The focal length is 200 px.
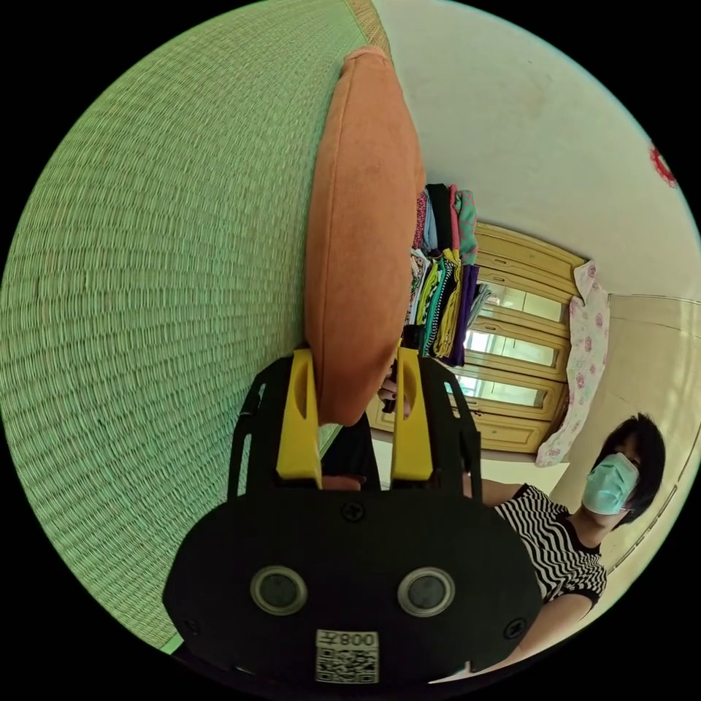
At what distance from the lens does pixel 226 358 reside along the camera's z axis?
0.112 m

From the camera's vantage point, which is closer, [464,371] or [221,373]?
[221,373]

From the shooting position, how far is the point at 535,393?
1501 mm

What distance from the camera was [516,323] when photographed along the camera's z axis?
56.41 inches

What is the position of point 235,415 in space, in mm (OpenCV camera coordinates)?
(-81, 39, 123)

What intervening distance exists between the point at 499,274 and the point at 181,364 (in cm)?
192.8

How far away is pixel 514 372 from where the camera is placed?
153.3cm

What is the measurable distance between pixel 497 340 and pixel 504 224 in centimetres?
101.7

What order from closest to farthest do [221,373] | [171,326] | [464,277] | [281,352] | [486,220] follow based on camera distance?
[171,326]
[221,373]
[281,352]
[464,277]
[486,220]

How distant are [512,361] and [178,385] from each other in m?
2.090

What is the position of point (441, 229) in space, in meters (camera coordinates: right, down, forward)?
(0.528, -0.774, 1.034)

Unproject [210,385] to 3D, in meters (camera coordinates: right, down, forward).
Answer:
(-0.083, 0.016, 0.101)

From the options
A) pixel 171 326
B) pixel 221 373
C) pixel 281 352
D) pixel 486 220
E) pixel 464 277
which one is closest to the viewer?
pixel 171 326

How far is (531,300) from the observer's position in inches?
52.79

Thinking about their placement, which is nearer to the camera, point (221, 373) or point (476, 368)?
point (221, 373)

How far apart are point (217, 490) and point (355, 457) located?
1.173 ft

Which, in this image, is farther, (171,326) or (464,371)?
(464,371)

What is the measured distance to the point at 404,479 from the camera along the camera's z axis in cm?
6.3

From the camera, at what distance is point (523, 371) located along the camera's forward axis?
1.502 m

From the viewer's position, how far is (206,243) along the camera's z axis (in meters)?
0.081

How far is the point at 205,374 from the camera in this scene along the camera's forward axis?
97 mm

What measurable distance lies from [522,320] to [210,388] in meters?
2.054

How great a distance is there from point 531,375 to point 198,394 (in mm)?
2234
